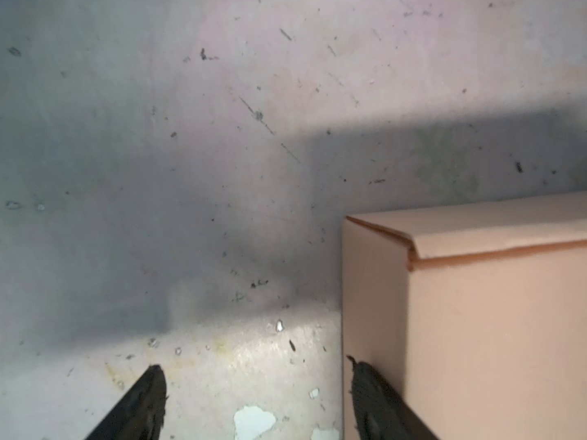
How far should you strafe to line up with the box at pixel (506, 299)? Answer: 7.0 cm right
